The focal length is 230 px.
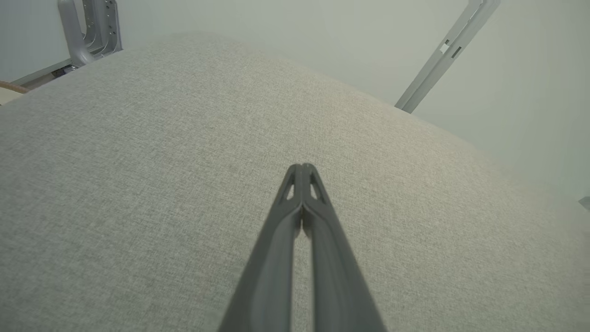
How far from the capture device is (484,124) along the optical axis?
76.9 centimetres

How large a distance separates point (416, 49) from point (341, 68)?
223 mm

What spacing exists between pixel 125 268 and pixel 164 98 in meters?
0.167

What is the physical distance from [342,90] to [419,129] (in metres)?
0.154

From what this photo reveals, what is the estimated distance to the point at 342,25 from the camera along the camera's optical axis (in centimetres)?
63.7

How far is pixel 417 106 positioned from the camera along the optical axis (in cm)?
76.8

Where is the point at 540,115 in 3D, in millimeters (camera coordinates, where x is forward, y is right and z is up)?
(720, 827, 140)

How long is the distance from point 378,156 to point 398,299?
161 mm

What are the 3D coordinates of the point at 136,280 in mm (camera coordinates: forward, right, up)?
(128, -95, -73)

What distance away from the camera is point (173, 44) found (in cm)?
33.4

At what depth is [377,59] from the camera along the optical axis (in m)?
0.683

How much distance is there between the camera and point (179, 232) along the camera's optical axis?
150 mm

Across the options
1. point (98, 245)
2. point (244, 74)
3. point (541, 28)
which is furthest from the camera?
point (541, 28)

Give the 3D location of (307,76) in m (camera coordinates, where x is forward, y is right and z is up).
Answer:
(0.393, 0.019, 0.142)

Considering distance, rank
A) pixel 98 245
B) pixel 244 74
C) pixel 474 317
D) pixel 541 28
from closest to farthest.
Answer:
pixel 98 245, pixel 474 317, pixel 244 74, pixel 541 28

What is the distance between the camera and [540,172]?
2.806ft

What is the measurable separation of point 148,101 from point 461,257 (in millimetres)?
349

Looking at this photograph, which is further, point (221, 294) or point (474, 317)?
point (474, 317)

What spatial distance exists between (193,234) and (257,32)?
0.684 metres

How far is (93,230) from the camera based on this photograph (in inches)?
5.28

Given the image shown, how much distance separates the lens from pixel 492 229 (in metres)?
0.261

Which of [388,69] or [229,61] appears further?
[388,69]

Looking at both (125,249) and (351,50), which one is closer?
(125,249)
